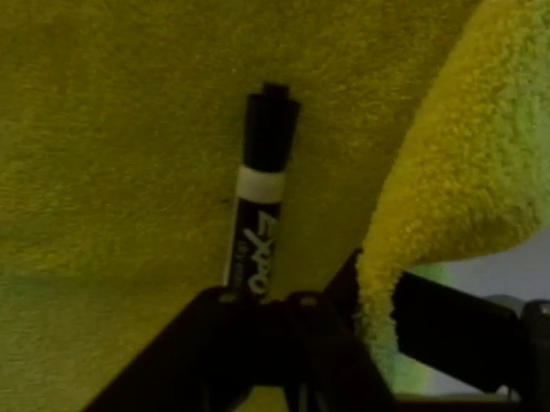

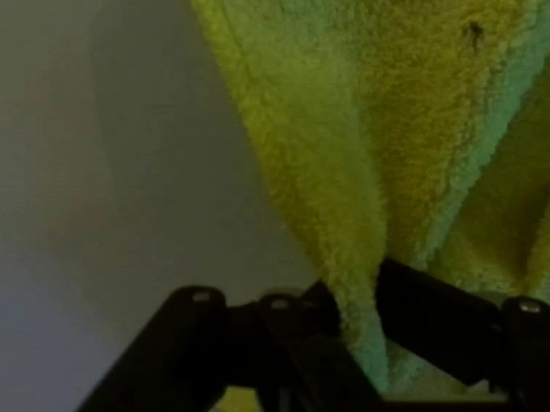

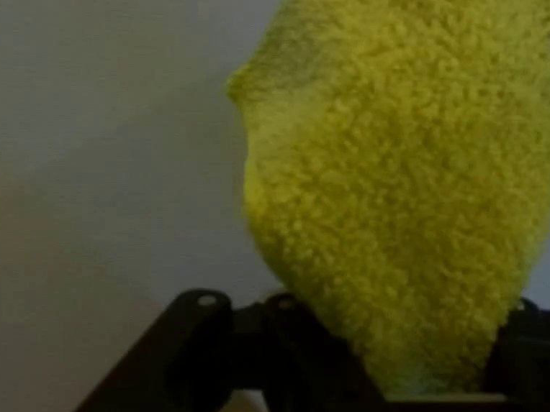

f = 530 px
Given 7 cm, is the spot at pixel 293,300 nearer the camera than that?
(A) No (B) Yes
(A) No
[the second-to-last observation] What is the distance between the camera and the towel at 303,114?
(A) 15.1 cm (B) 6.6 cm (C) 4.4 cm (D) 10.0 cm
(A) 15.1 cm
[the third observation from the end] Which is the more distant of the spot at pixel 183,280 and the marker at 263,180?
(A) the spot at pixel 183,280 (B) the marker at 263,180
(A) the spot at pixel 183,280
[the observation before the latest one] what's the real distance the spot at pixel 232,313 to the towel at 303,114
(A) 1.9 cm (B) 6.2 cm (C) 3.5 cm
(B) 6.2 cm
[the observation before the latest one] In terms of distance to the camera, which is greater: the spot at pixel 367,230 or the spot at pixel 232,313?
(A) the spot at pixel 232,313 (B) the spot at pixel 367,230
(B) the spot at pixel 367,230
